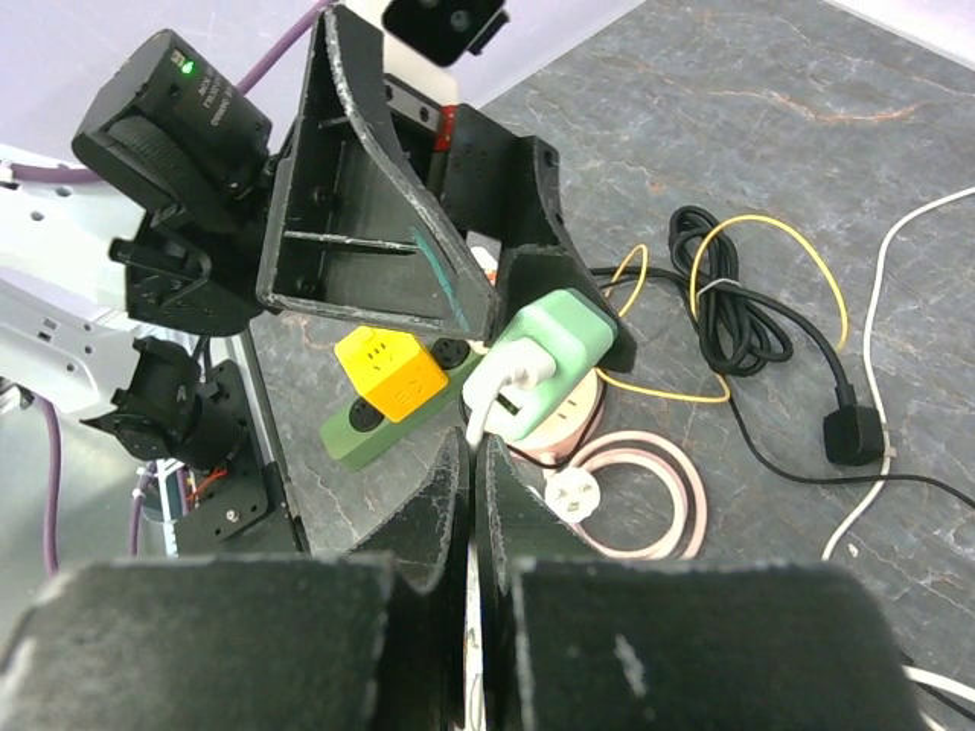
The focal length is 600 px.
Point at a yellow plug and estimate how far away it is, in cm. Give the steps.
Position in the image: (390, 369)
Endpoints: (357, 392), (419, 343)
Span in the image = √((419 − 357)² + (392 − 343)²) = 79 px
Actual span ≈ 6.1 cm
Distance = focal length × actual span / span in the image = 600 × 6.1 / 79 = 46.3 cm
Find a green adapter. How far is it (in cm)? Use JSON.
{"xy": [564, 323], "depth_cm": 17.5}
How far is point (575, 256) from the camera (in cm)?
25.4
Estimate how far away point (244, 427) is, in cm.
58.5
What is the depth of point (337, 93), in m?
0.196
